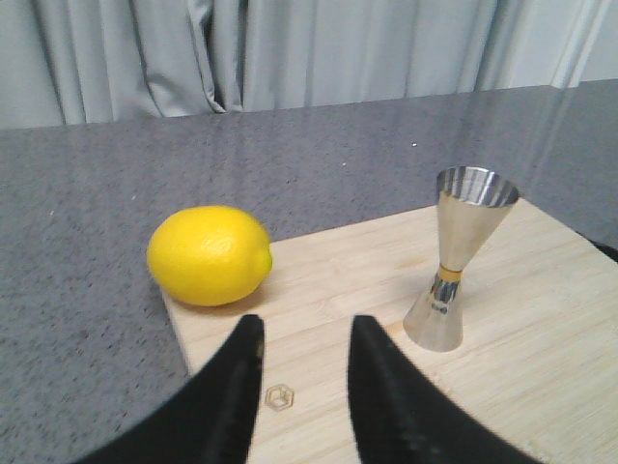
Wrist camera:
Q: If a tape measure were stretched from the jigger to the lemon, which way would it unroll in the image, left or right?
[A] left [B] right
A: A
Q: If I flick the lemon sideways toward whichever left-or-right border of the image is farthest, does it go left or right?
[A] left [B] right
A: B
